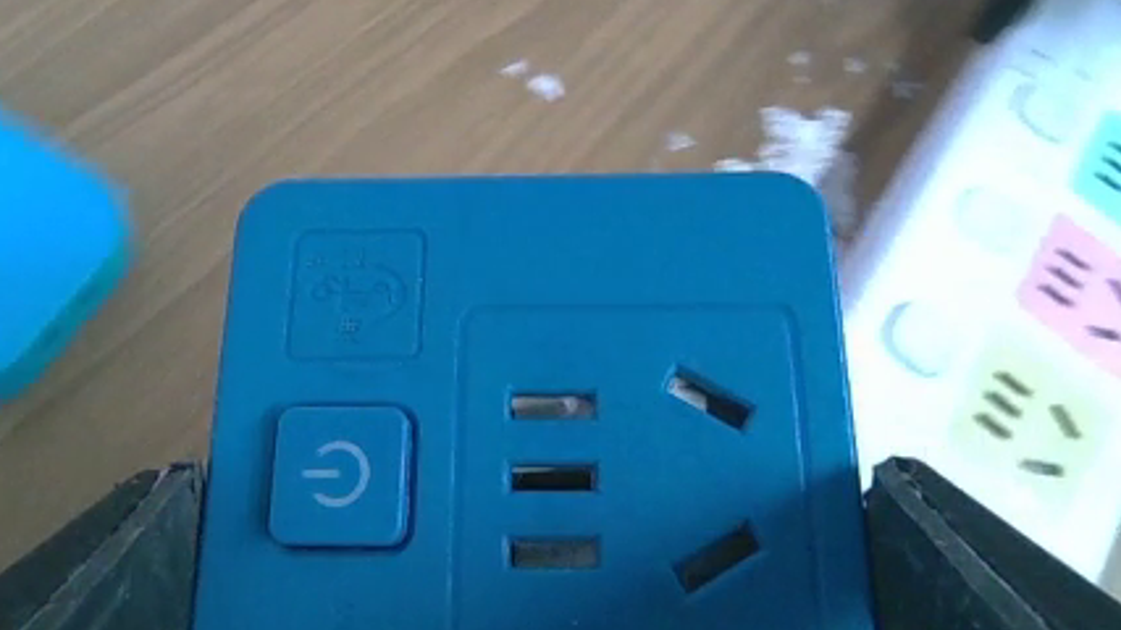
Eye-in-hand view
Q: After rotating the frame by 180°, which direction from the blue block at pixel (565, 389), right or left, would you look to find the blue square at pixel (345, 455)?
[1] left
[2] right
A: [2] right
Q: If the blue square tows the blue block at pixel (565, 389) behind it, which way is the pair heading in the image, right or left?
[1] right
[2] left
A: [2] left
